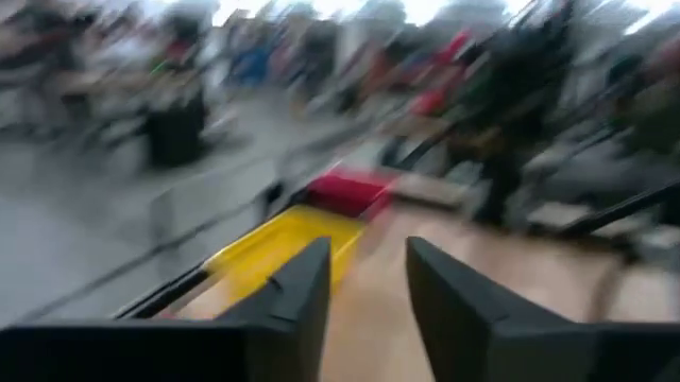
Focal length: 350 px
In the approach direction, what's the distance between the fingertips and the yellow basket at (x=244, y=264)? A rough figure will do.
11 inches
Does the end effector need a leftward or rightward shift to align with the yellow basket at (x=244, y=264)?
left
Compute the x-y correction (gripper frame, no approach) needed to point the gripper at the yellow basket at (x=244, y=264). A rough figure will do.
5 inches left, 7 inches down
